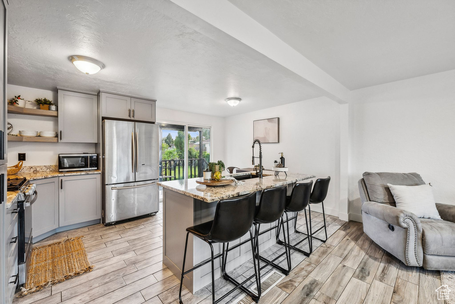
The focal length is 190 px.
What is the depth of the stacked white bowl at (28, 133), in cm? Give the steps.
Edges: (19, 133), (37, 134)
True size ≈ 30.1 cm
Size in the image = √((37 - 19)² + (134 - 133)²) = 18 px
Distance = focal length × true size / size in the image = 190 × 30.1 / 18 = 317.7 cm
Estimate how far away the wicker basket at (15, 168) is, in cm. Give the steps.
Edges: (7, 173), (23, 164)
True size ≈ 23.7 cm
Size in the image = √((23 - 7)² + (173 - 164)²) = 18 px
Distance = focal length × true size / size in the image = 190 × 23.7 / 18 = 250.2 cm
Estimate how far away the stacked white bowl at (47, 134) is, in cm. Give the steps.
Edges: (39, 134), (56, 134)
True size ≈ 29.2 cm
Size in the image = 56 - 39 = 17 px
Distance = focal length × true size / size in the image = 190 × 29.2 / 17 = 326.4 cm
